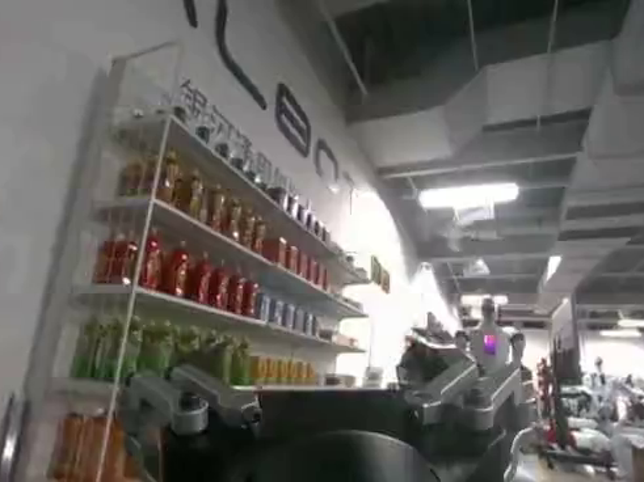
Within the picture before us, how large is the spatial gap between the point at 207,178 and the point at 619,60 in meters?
3.587

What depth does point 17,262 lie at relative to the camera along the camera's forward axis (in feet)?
4.423

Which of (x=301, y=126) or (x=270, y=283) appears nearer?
(x=270, y=283)

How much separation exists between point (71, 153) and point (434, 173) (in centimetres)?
552.4

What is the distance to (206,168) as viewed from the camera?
74.64 inches

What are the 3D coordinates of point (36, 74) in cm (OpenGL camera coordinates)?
(-98.9, 57.8, -144.8)

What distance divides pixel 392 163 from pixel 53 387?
491.0cm

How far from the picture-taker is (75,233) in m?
1.514

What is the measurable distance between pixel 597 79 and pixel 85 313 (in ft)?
16.588

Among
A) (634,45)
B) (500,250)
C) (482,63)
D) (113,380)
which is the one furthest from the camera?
(500,250)

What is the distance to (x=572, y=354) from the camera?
15.526 feet

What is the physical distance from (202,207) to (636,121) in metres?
4.432

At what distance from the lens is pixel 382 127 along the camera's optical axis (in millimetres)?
4935

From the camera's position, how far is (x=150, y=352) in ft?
5.007

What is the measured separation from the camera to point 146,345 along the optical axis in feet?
4.990

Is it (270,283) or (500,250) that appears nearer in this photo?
(270,283)

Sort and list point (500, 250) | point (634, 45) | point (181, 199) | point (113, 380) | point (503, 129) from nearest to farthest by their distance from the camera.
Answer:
1. point (113, 380)
2. point (181, 199)
3. point (634, 45)
4. point (503, 129)
5. point (500, 250)

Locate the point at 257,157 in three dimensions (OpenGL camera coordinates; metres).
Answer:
(-0.441, 0.565, -2.954)

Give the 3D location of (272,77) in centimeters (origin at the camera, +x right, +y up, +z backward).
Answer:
(-37.3, 120.7, -322.1)

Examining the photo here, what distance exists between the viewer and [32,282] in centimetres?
139.1

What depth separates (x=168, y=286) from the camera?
161.5cm

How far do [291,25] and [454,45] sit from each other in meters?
1.987
